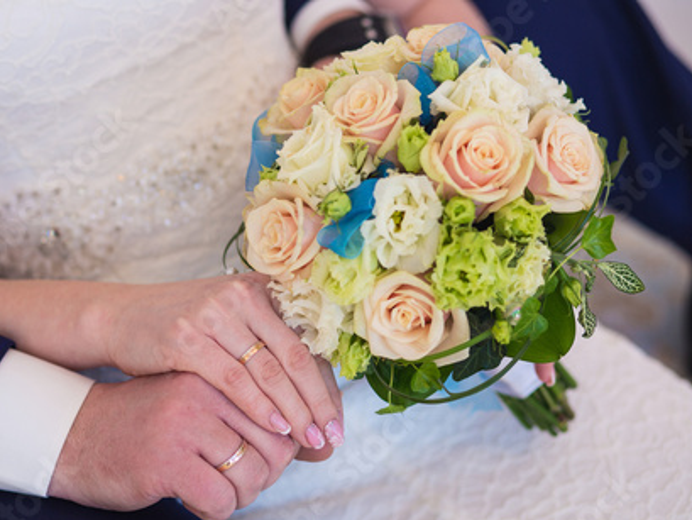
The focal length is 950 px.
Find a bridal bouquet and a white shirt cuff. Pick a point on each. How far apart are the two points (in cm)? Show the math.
Bridal bouquet: pixel (435, 217), depth ≈ 52.0 cm
White shirt cuff: pixel (19, 425), depth ≈ 61.6 cm
Difference across the image ≈ 28.4 cm
Depth difference = 61.6 - 52.0 = 9.6 cm
Distance = √(difference across the image² + depth difference²) = √(28.4² + 9.6²) = 30.0 cm
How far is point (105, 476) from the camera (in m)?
0.605
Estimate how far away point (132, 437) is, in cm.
60.1
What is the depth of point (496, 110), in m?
0.534
